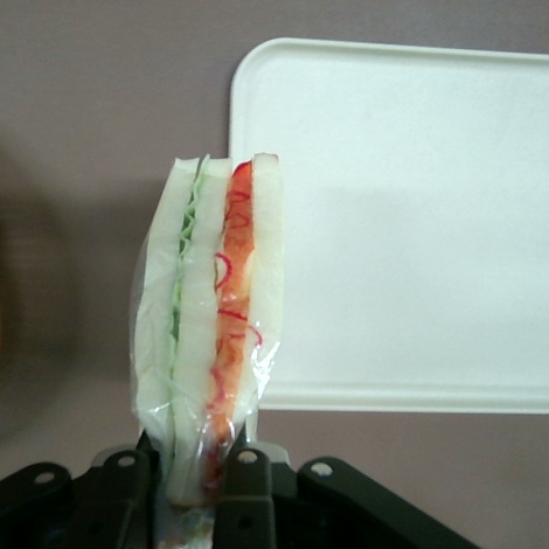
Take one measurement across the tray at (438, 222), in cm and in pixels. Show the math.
True span ≈ 27.7 cm
Edge pixels: (425, 412), (430, 47)
Apparent span = √((430 - 425)² + (412 - 47)²) = 365 px
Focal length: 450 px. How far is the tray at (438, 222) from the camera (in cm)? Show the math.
Distance from the camera = focal length · true span / apparent span = 450 · 27.7 / 365 = 34.2 cm
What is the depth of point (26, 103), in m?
0.303
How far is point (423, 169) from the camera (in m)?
0.322
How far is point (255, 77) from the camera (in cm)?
30.2
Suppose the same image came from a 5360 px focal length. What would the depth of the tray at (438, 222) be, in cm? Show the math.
Distance from the camera = focal length · true span / apparent span = 5360 · 27.7 / 365 = 406.8 cm
